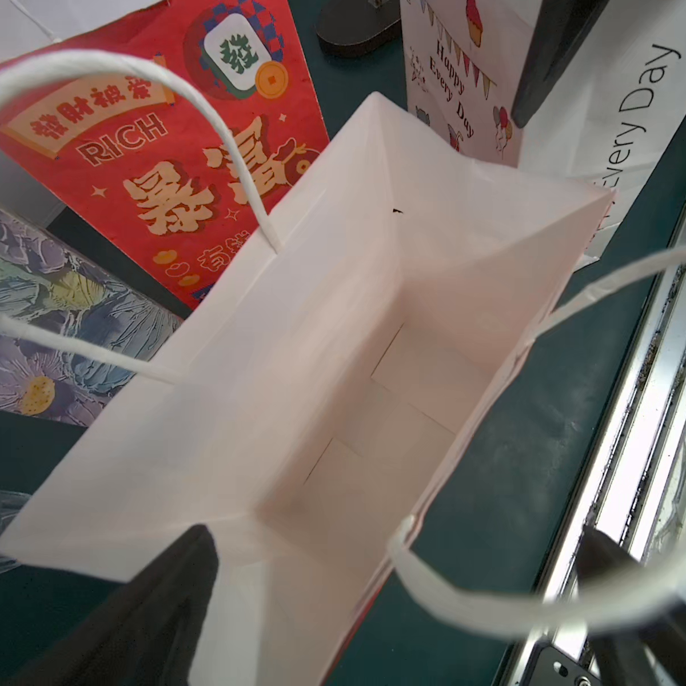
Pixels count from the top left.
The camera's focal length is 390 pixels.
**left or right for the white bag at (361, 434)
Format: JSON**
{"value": "left"}

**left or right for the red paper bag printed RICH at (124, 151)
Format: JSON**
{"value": "left"}

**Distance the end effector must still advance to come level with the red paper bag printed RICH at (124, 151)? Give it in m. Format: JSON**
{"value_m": 0.239}

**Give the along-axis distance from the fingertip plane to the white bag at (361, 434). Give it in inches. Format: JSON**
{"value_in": 9.0}

